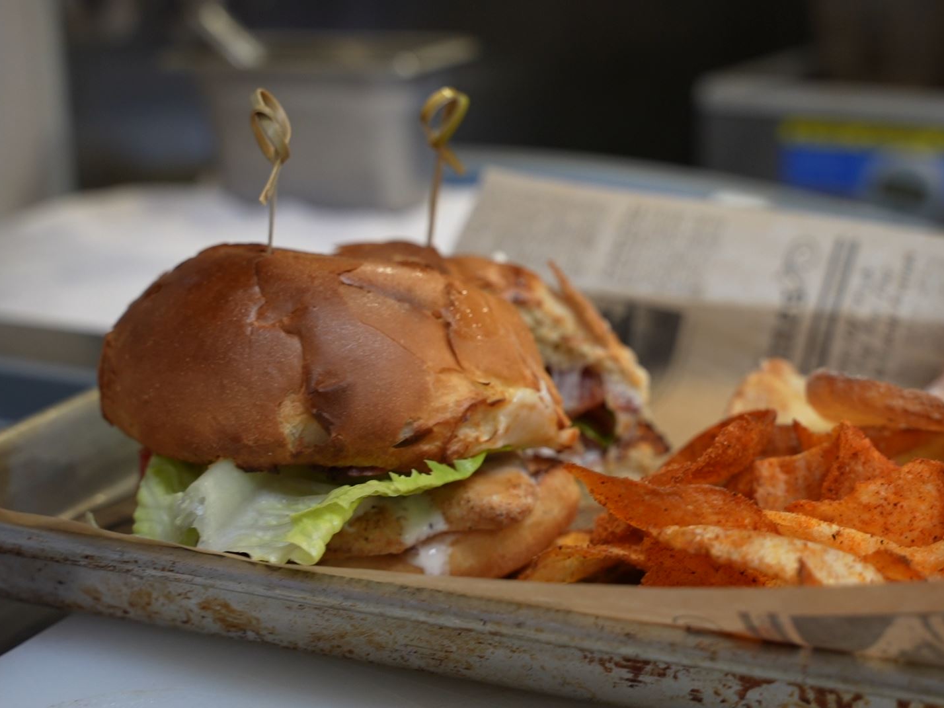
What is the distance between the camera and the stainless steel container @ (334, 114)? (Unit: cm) 92.4
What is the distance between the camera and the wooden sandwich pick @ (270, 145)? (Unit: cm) 44.4
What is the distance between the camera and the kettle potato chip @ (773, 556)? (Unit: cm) 37.2
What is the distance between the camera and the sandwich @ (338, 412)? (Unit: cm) 42.1
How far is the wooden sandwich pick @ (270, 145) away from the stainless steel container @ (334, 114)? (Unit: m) 0.489
